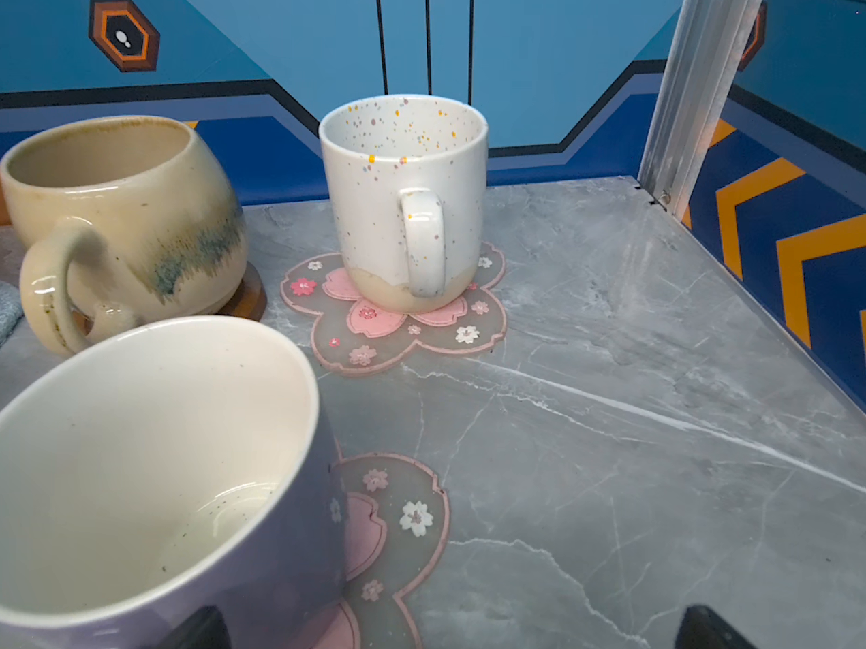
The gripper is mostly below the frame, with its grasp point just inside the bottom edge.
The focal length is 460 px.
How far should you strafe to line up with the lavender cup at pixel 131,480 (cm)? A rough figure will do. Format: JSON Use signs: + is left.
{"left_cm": 12}
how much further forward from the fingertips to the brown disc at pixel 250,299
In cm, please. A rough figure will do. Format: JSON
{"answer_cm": 21}
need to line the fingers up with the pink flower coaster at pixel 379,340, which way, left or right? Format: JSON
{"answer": "left"}
